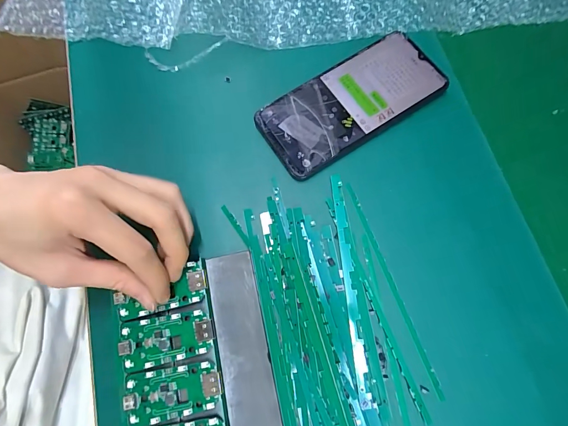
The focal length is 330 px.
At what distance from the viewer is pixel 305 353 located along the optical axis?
23.2 centimetres

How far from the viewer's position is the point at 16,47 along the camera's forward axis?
644 mm

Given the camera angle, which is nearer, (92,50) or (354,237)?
(354,237)

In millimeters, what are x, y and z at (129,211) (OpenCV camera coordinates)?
(-93, -1, 201)

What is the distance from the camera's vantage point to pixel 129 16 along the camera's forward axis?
321 mm

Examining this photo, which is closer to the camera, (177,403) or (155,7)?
(177,403)

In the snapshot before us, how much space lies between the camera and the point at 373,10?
0.316 metres

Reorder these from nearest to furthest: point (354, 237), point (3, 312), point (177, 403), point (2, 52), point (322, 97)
point (177, 403) < point (354, 237) < point (322, 97) < point (3, 312) < point (2, 52)

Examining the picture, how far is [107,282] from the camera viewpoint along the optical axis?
211 millimetres

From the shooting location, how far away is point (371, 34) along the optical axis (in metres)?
0.312

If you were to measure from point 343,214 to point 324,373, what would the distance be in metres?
0.115

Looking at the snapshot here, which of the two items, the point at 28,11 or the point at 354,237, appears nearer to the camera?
the point at 354,237

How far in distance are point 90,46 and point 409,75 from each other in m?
0.300

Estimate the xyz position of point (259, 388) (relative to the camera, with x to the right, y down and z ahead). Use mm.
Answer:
(-16, 117, 222)

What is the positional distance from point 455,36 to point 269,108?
200mm

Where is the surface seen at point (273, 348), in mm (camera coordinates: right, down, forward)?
(-7, 94, 232)

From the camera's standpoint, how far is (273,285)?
24.5 cm

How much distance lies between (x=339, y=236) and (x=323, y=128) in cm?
9.1

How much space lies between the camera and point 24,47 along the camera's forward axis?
2.117 feet

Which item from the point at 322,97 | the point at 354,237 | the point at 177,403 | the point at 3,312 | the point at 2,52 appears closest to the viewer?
the point at 177,403

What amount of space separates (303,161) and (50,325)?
0.299 meters

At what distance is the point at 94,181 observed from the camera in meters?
0.195

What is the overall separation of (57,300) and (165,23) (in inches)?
11.81
